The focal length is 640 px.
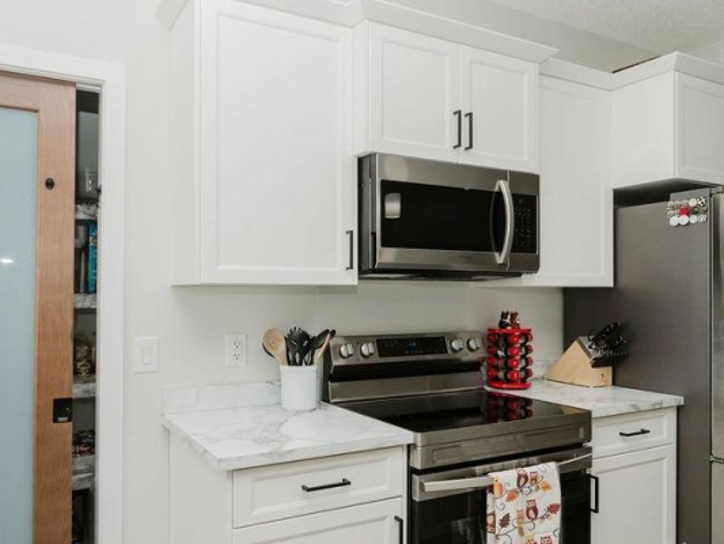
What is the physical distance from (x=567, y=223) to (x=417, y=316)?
2.48 feet

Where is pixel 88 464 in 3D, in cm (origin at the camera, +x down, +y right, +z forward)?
(81, -115, 263)

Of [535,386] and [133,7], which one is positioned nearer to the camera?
[133,7]

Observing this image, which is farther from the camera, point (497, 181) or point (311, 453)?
point (497, 181)

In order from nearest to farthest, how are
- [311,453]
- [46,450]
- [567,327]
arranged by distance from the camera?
[311,453], [46,450], [567,327]

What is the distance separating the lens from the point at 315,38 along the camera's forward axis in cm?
217

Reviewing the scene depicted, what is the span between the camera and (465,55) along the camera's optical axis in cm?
237

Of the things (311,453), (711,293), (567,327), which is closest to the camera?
(311,453)

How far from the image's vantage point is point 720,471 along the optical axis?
2440mm

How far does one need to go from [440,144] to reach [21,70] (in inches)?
55.1

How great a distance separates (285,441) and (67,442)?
83 cm

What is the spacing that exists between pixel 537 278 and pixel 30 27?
2.04 metres

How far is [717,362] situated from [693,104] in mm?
1147

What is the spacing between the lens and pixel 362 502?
1835 mm

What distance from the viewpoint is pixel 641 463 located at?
2.47 metres

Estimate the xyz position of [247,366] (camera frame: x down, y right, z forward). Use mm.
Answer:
(357, -430, 2373)

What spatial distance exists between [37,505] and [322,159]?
4.88 feet

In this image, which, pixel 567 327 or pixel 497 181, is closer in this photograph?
pixel 497 181

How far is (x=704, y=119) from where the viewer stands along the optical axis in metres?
2.87

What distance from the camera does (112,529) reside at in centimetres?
210

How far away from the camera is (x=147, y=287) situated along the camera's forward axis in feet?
7.21

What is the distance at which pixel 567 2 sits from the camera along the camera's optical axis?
3037mm

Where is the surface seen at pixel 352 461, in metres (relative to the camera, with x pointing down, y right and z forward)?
(0.56, -0.03, 1.83)
